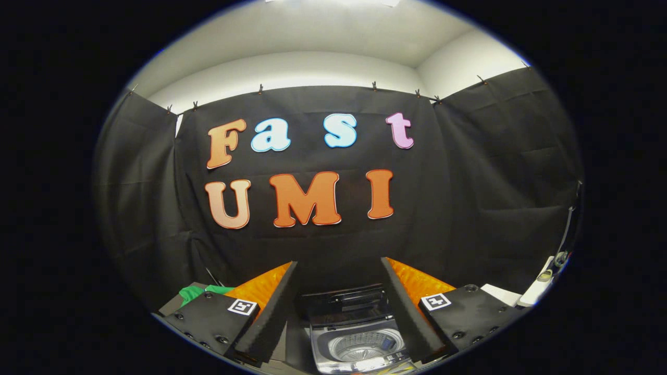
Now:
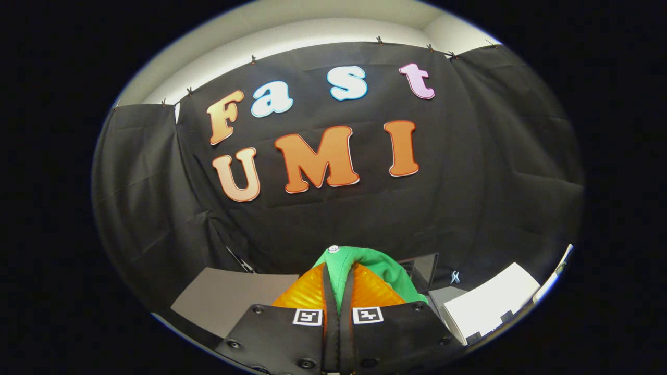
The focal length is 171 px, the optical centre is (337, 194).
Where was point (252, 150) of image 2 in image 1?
[247, 182]
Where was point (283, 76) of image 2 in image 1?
[285, 115]
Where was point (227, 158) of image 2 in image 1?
[221, 185]
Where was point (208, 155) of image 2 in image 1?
[202, 177]
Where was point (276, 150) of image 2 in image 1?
[270, 186]
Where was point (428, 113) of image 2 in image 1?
[406, 162]
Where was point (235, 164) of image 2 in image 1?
[228, 192]
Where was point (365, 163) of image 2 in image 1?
[347, 205]
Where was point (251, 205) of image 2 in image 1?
[238, 234]
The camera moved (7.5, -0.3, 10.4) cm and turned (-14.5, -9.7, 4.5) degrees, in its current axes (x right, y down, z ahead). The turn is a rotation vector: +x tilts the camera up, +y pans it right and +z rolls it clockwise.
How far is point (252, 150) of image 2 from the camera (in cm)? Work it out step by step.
In image 1: (247, 182)
Lens distortion: too large to triangulate
Estimated depth ~ 80.4 cm
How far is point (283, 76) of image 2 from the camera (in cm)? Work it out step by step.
In image 1: (285, 115)
Lens distortion: too large to triangulate
Estimated depth ~ 70.0 cm
